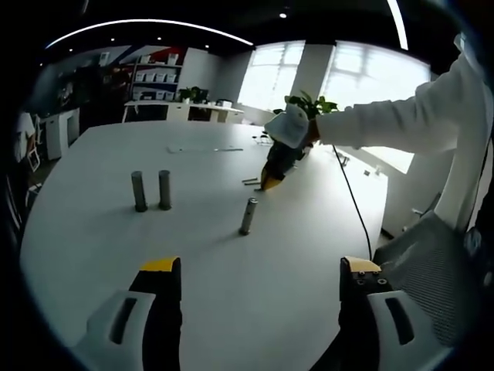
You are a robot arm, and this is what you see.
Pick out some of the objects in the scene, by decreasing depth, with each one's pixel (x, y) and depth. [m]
white storage bin: [170, 78]; 3.575 m
white storage bin: [149, 77]; 3.114 m
green potted plant: [187, 94]; 2.632 m
white cabinet: [178, 112]; 2.374 m
metal cylinder: [164, 199]; 0.239 m
metal cylinder: [248, 216]; 0.237 m
metal cylinder: [140, 205]; 0.218 m

